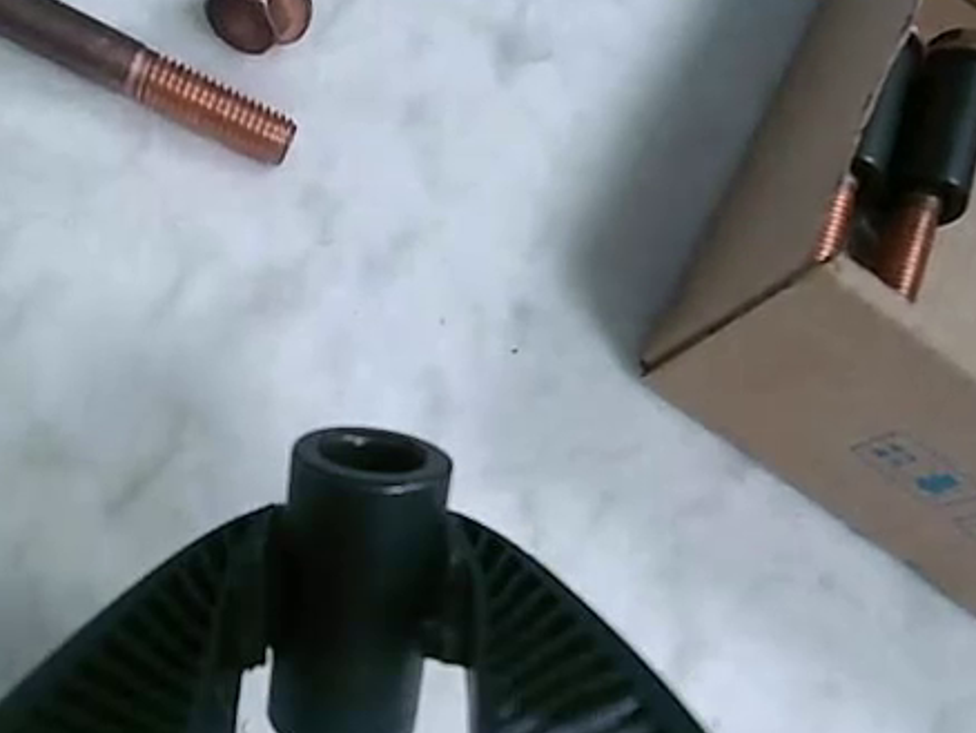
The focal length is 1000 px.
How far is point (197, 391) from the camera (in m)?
0.162
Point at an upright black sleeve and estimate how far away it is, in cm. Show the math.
Pixel: (364, 582)
Opposite edges: (278, 583), (441, 605)
Apparent size = sqrt((441 - 278)^2 + (605 - 583)^2) = 164 px
True size: about 2.0 cm
Distance = focal length * true size / apparent size = 1000 * 2.0 / 164 = 12.2 cm
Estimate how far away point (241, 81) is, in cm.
18.2
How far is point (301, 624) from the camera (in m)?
0.118
